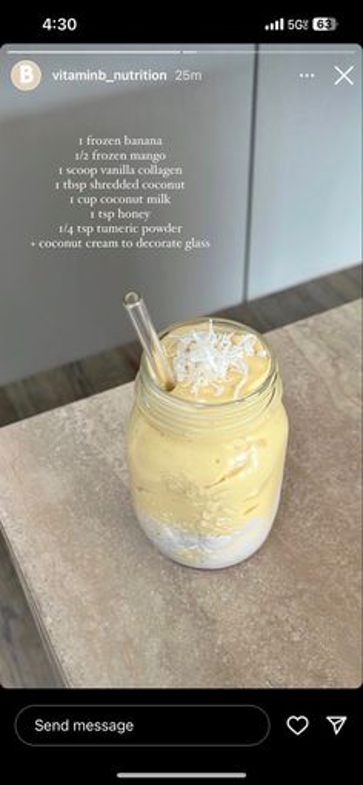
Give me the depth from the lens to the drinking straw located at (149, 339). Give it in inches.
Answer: The drinking straw located at (149, 339) has a depth from the camera of 22.1 in.
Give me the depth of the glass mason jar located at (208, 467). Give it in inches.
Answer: The glass mason jar located at (208, 467) has a depth from the camera of 22.5 in.
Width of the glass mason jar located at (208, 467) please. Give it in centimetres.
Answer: The physical width of the glass mason jar located at (208, 467) comes out to 8.2 cm.
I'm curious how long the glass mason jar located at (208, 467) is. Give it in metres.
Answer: In real life, the glass mason jar located at (208, 467) is about 0.131 m long.
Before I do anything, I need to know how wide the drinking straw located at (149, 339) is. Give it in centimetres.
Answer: In reality, the drinking straw located at (149, 339) is 0.9 cm wide.
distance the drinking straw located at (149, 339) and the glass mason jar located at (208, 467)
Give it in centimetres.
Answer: The real-world distance between the drinking straw located at (149, 339) and the glass mason jar located at (208, 467) is approximately 7.3 cm.
